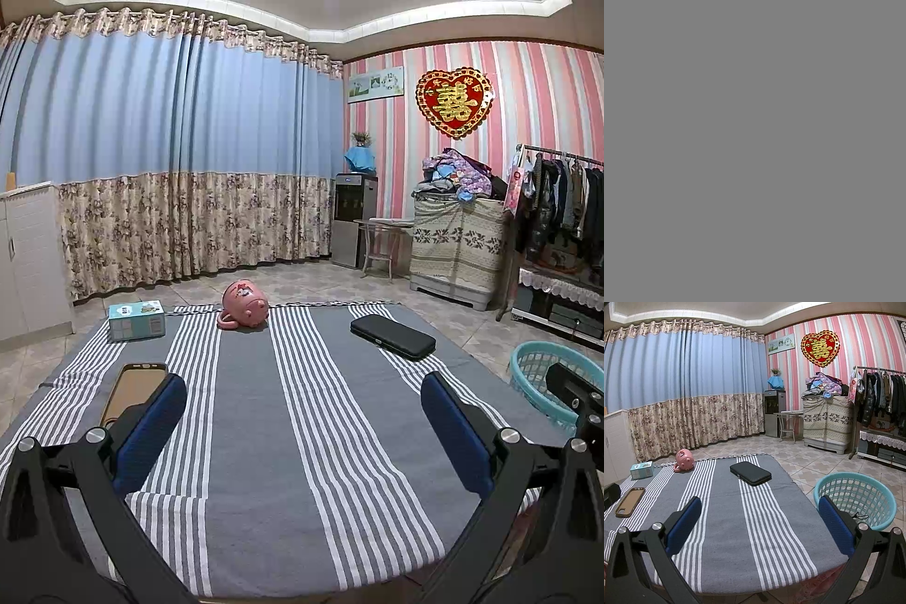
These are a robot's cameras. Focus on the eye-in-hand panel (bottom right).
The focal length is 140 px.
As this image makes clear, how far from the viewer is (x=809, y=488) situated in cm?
120.7

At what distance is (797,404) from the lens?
280.1 cm

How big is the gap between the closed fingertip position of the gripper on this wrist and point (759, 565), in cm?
15.0

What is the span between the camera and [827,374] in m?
2.096

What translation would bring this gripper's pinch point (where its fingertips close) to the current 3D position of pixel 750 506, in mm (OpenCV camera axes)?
(-16, 92, 200)

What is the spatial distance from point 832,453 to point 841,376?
4.539 feet

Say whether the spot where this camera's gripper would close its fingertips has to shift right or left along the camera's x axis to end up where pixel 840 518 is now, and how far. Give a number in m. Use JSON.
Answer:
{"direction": "right", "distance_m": 0.047}

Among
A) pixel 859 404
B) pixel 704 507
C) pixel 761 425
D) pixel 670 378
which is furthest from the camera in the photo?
pixel 761 425

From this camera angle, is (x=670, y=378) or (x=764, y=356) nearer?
(x=670, y=378)

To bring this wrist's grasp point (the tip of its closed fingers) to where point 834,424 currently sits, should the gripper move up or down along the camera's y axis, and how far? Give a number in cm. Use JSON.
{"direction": "up", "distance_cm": 46.1}

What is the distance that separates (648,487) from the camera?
41.0 cm

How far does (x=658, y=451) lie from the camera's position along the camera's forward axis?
208.9 cm

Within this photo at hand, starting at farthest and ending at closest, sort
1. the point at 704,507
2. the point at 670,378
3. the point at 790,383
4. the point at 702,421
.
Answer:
the point at 790,383, the point at 702,421, the point at 670,378, the point at 704,507

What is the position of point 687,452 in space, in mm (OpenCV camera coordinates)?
(-281, -3, 547)

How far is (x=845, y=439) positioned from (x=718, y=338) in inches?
119.16

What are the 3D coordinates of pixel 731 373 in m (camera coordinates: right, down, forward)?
(-0.490, -1.623, 2.597)

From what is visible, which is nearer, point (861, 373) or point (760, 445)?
point (861, 373)

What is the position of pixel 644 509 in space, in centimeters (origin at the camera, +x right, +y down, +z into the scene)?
(-31.7, 15.9, 29.2)

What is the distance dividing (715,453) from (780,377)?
213.2 centimetres

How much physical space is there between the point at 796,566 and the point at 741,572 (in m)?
0.088

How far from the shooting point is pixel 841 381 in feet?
5.990

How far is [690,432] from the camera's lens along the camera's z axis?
7.849 feet

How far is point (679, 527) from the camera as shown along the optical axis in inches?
2.69

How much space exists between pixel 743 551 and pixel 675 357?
2.827 m

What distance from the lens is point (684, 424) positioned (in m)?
2.283

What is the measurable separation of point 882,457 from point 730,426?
2.820m

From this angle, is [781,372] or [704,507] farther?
[781,372]
